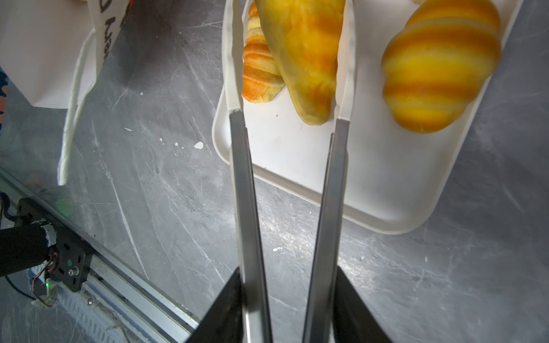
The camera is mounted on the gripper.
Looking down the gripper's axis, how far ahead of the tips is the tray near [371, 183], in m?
roughly 0.087 m

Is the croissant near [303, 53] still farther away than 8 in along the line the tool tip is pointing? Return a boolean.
false

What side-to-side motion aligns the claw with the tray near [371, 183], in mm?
right 78 mm

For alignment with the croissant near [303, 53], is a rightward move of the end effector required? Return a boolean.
true

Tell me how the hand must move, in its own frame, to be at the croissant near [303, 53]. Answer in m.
right 0.013 m, up 0.092 m, forward 0.091 m

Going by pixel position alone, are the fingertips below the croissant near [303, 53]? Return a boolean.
true

